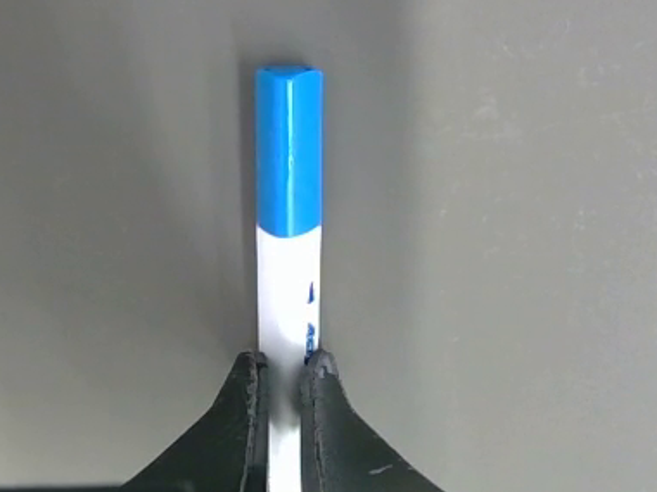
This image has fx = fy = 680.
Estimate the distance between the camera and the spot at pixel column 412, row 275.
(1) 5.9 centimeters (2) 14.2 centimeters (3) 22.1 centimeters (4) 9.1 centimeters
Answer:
2
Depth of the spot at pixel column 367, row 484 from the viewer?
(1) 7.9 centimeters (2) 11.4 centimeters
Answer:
1
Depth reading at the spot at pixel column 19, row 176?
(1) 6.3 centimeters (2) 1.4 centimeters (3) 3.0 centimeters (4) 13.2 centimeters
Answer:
4
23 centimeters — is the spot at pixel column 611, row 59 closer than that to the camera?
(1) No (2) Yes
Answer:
2
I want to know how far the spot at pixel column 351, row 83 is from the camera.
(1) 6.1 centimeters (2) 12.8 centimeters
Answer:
2
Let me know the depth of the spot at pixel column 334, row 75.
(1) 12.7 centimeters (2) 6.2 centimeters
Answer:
1
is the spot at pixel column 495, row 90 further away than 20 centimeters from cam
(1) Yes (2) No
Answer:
2
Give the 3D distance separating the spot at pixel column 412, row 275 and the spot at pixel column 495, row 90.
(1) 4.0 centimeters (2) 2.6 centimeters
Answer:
1
